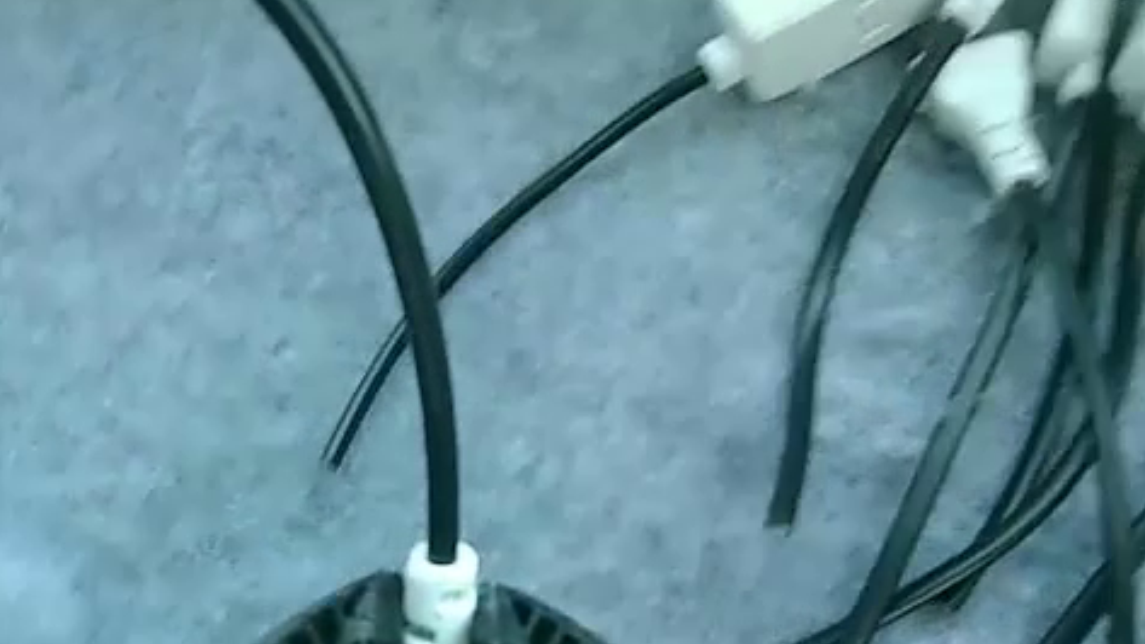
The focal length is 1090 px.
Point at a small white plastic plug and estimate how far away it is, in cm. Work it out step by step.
Location: (984, 95)
Opposite edges: (973, 42), (997, 195)
Span in pixels = sqrt((997 - 973)^2 + (195 - 42)^2) = 155 px
Real span ≈ 3.4 cm
Depth = focal length * real span / span in pixels = 1090 * 3.4 / 155 = 23.9 cm
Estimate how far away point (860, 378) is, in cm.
22.7
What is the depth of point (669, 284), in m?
0.244
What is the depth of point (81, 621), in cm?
24.4
